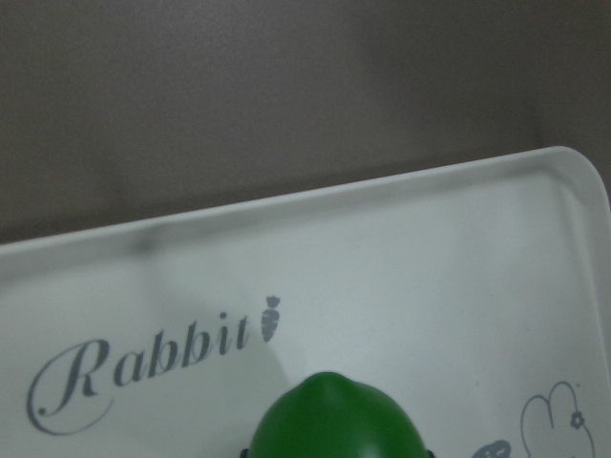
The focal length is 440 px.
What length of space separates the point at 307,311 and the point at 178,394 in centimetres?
5.6

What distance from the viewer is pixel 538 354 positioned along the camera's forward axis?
0.226 m

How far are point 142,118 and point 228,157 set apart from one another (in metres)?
0.033

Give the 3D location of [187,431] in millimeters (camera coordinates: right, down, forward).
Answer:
(-41, 70, 155)

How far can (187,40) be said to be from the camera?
0.539ft

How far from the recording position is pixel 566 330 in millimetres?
235

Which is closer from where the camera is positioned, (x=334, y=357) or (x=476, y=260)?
(x=334, y=357)

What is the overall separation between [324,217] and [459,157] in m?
0.080

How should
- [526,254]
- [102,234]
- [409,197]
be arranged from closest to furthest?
[102,234] → [409,197] → [526,254]

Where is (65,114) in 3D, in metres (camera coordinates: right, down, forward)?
(-0.080, -0.039, 0.147)

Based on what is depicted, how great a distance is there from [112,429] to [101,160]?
9.0 cm

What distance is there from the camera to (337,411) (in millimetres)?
132

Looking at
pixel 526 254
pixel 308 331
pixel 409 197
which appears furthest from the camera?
pixel 526 254

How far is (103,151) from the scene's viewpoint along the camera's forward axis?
15.1 cm

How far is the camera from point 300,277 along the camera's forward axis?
6.91 inches

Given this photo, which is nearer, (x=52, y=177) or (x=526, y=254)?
(x=52, y=177)

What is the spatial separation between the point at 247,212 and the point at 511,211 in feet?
0.459

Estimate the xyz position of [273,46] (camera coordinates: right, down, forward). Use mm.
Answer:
(-13, -74, 178)

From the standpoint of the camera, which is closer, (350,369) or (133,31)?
(133,31)

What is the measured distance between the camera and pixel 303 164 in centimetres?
18.0

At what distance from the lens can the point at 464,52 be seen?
219mm

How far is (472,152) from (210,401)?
0.163 metres

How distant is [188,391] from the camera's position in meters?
0.156
